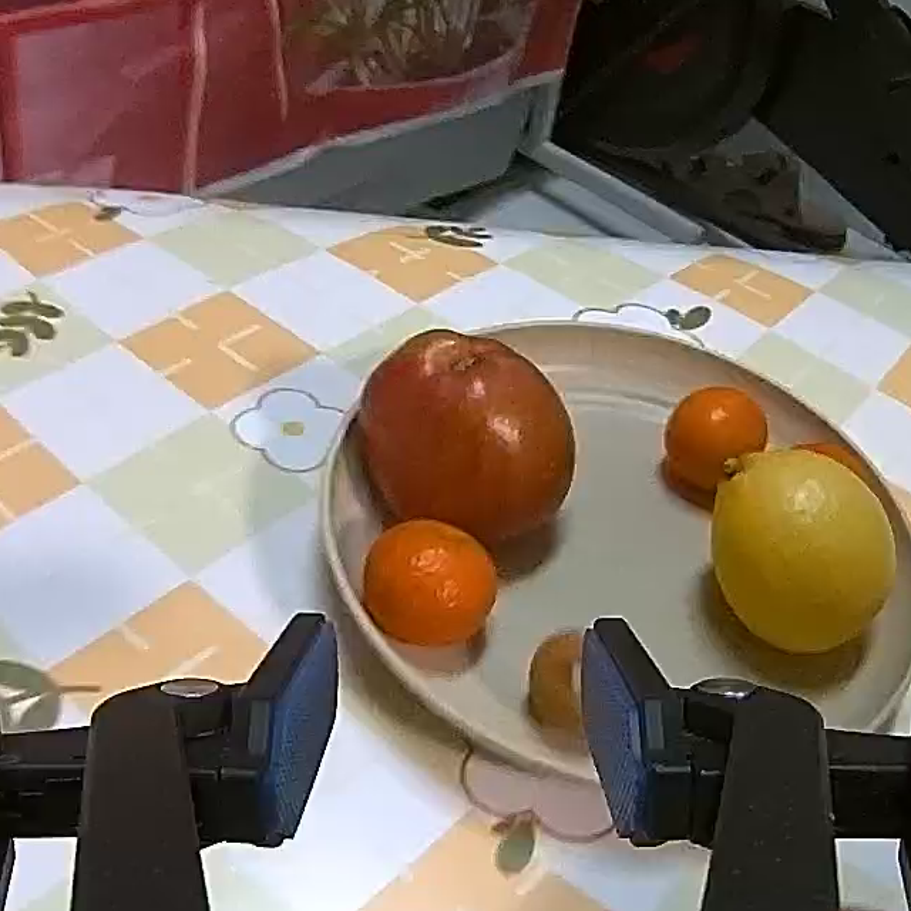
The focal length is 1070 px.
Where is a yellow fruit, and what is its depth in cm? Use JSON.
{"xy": [802, 535], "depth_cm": 29.4}
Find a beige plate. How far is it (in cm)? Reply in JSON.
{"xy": [628, 548], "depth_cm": 34.6}
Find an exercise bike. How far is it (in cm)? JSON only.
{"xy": [699, 41], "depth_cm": 133.5}
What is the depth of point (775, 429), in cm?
38.3
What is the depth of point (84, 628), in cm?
29.5
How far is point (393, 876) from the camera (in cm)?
25.2
